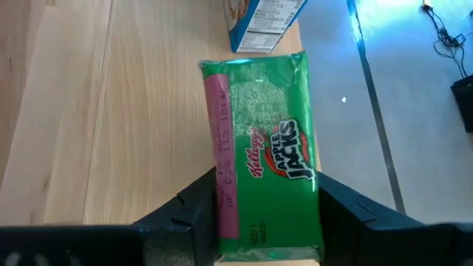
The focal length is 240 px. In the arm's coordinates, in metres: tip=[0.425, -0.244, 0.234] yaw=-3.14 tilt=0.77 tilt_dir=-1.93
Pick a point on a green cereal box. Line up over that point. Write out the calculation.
Green cereal box: pixel (264, 151)
Going straight down, the gripper lands at: (264, 173)
Error right in the image ≈ -0.014 m
Error up in the image ≈ 0.001 m
Image right, in the arm's axes = (cos(yaw), sin(yaw)) = (cos(-3.14), sin(-3.14)) = (-1.000, -0.002)
Image up, in the arm's axes = (-sin(yaw), cos(yaw)) = (0.002, -1.000)
Move = error right × image right + error up × image up = -0.014 × (-1.000, -0.002) + 0.001 × (0.002, -1.000) = (0.014, -0.001) m
Goal = tip + move = (0.425, -0.244) + (0.014, -0.001) = (0.439, -0.245) m
Distance to move = √(0.014² + (-0.001)²) = 0.014 m
Lined up before the move (within 0.02 m)? 0.014 < 0.02, so yes
